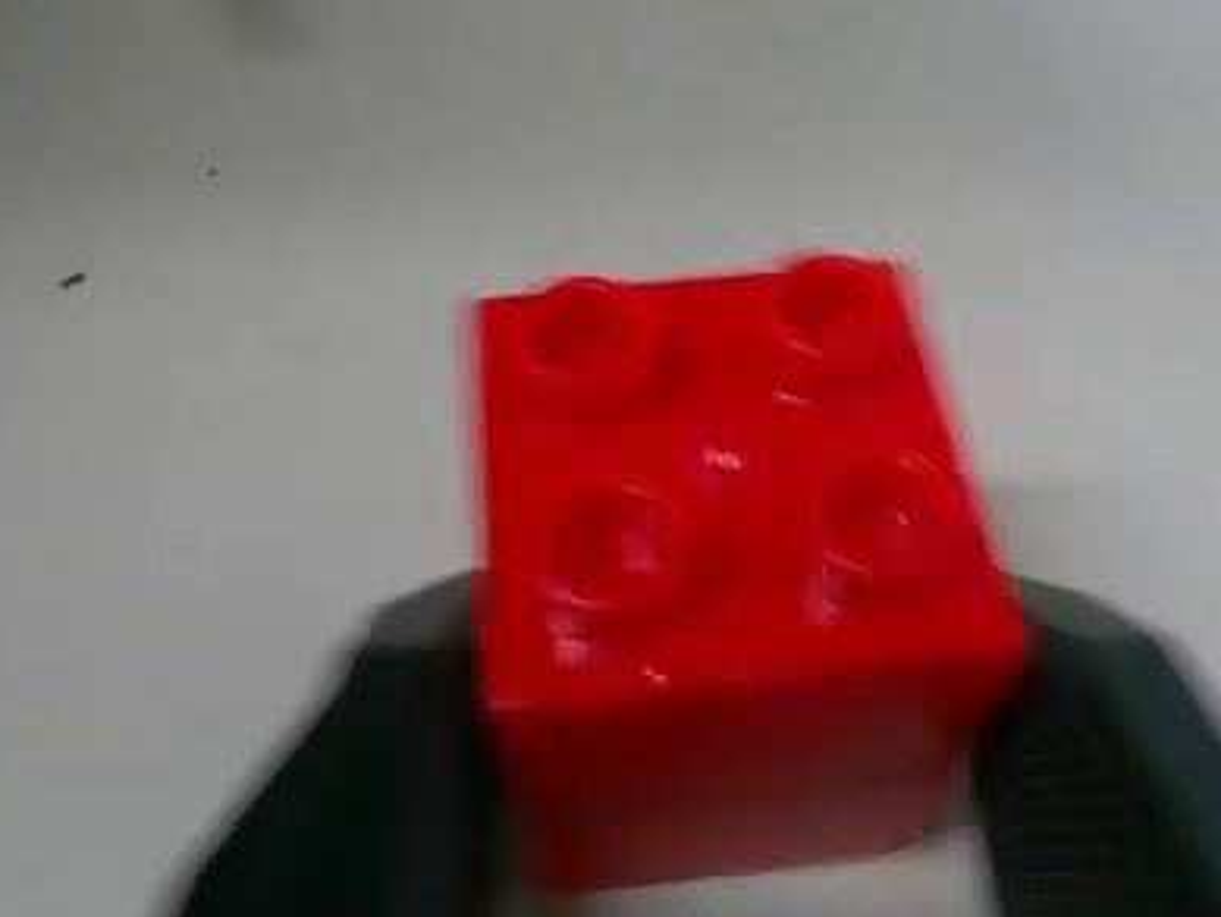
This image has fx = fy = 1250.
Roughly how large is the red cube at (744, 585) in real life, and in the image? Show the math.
Physical size: about 4.3 cm
Edges: (711, 277), (775, 864)
Apparent size = sqrt((775 - 711)^2 + (864 - 277)^2) = 590 px
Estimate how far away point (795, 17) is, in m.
0.155
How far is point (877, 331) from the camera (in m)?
0.082
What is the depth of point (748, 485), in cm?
7.9
